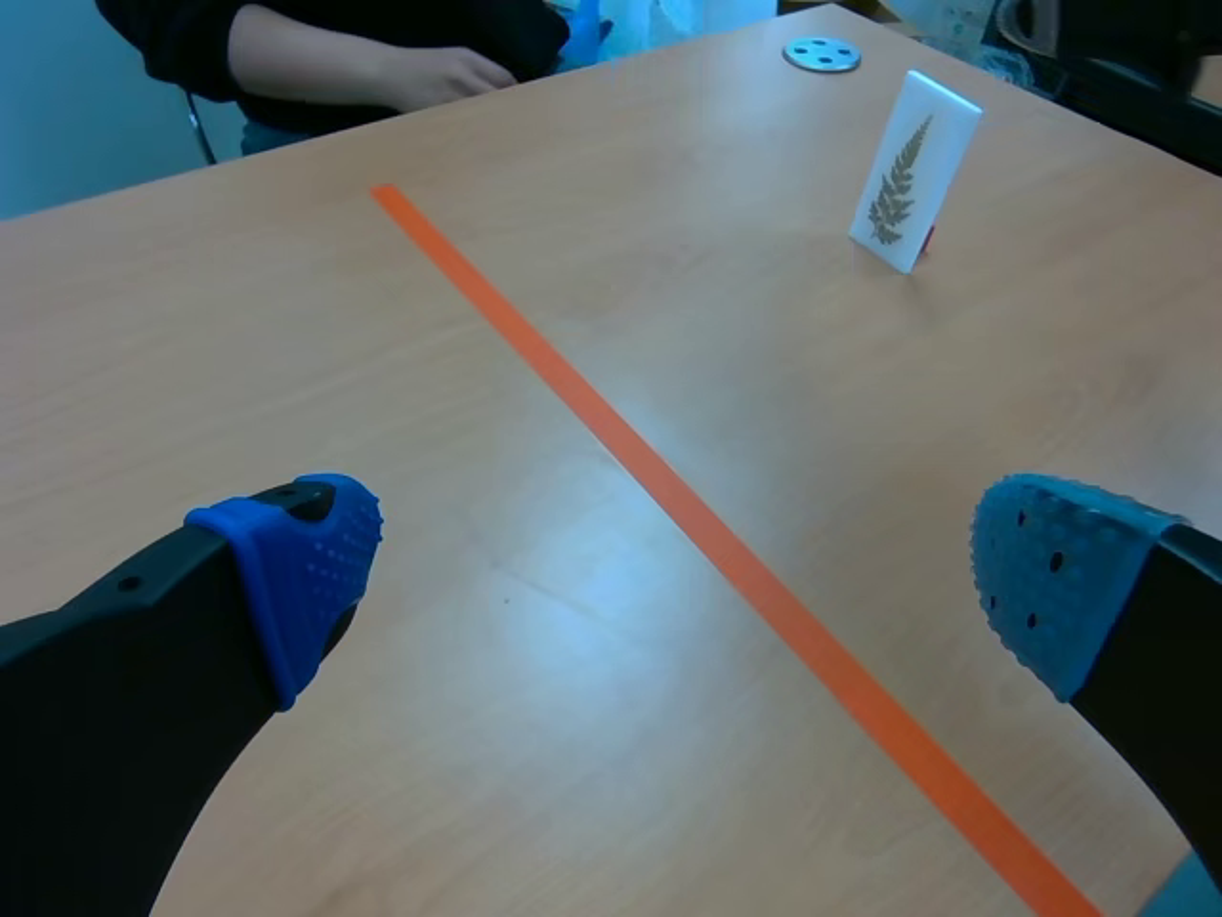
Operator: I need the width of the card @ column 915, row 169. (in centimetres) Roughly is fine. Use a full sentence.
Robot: The card @ column 915, row 169 is approximately 5 cm in width.
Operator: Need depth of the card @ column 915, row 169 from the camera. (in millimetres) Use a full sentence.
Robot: From where the picture was taken, the card @ column 915, row 169 is about 478 mm away.
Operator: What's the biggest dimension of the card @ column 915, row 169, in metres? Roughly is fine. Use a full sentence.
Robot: The maximum extent of the card @ column 915, row 169 is roughly 0.11 m.
